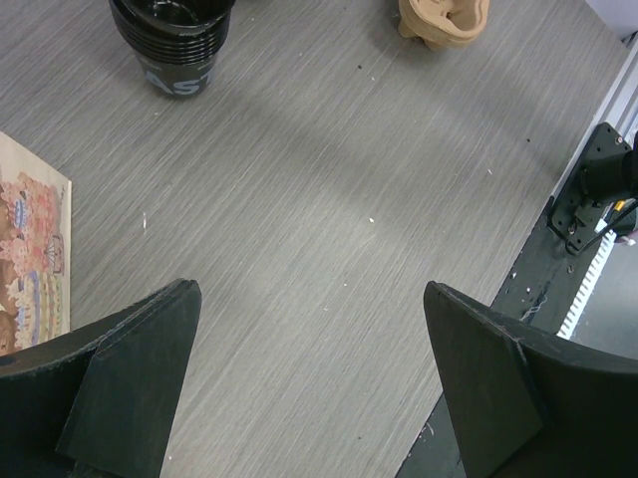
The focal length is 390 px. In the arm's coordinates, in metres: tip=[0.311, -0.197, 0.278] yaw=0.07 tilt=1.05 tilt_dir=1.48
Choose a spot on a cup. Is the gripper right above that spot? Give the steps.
Cup: at (175, 37)
Spot straight below the gripper: (243, 295)
Gap right in the picture ≈ -0.067 m
Gap up in the picture ≈ 0.187 m
Picture right, in the arm's axes = (cos(yaw), sin(yaw)) = (cos(0.07), sin(0.07)) = (0.998, 0.070)
Picture up, in the arm's axes = (-sin(yaw), cos(yaw)) = (-0.070, 0.998)
Move = gap right × picture right + gap up × picture up = -0.067 × (0.998, 0.070) + 0.187 × (-0.070, 0.998) = (-0.080, 0.182) m
New position = tip + move = (0.311, -0.197) + (-0.080, 0.182) = (0.231, -0.015) m
Length of the move = √((-0.080)² + 0.182²) = 0.199 m
Lined up (within 0.02 m)? 0.199 ≥ 0.02, so no
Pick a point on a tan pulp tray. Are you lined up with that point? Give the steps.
Tan pulp tray: at (444, 22)
Spot straight below the gripper: (243, 295)
Gap right in the picture ≈ 0.207 m
Gap up in the picture ≈ 0.302 m
Picture right, in the arm's axes = (cos(yaw), sin(yaw)) = (cos(0.07), sin(0.07)) = (0.998, 0.070)
Picture up, in the arm's axes = (-sin(yaw), cos(yaw)) = (-0.070, 0.998)
Move = gap right × picture right + gap up × picture up = 0.207 × (0.998, 0.070) + 0.302 × (-0.070, 0.998) = (0.185, 0.316) m
New position = tip + move = (0.311, -0.197) + (0.185, 0.316) = (0.496, 0.119) m
Length of the move = √(0.185² + 0.316²) = 0.366 m
Lined up (within 0.02 m)? 0.366 ≥ 0.02, so no
